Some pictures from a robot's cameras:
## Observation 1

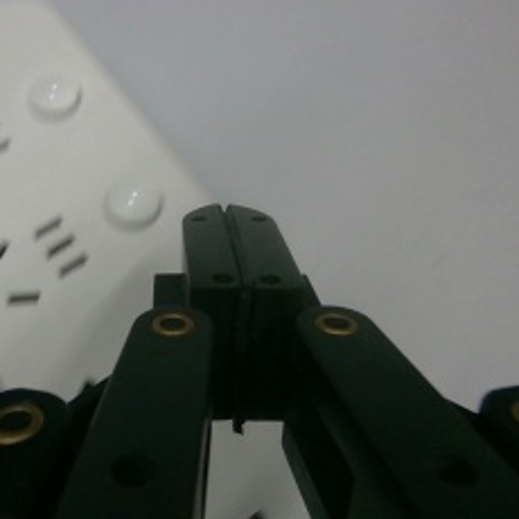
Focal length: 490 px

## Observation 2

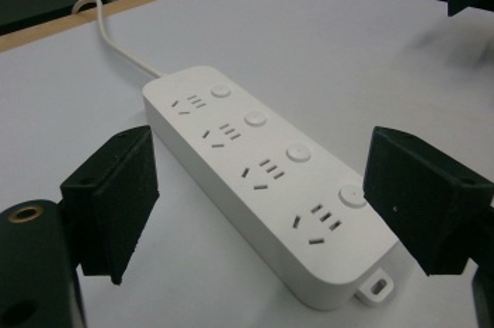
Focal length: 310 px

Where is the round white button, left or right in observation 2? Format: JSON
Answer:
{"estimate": "right"}
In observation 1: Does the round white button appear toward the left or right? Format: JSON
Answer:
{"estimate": "left"}
